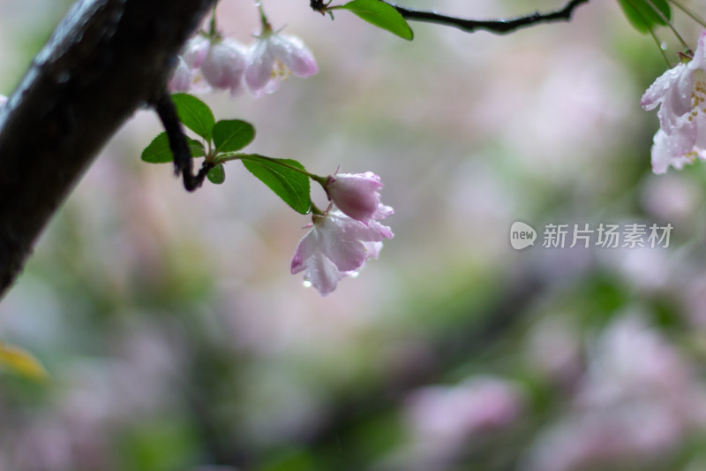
**Question:** Compute the norm of the vector from the pink blossom flower at pixel column 337, row 248 to the pink flower bud at pixel column 357, row 195. I need it in inches.
**Answer:** 1.0 in

**Question:** Camera-to-pink flower bud at pixel column 357, row 195 range? I need it in inches.
**Answer:** 15.5 in

**Question:** Work out whether the pink blossom flower at pixel column 337, row 248 or the surface at column 71, row 119 is the more distant one.
**Answer:** the pink blossom flower at pixel column 337, row 248

**Question:** Estimate the real-world distance between the blurred pink blossom cluster at pixel column 241, row 64 and the green leaf at pixel column 281, row 179. I need it in inches.
**Answer:** 2.9 in

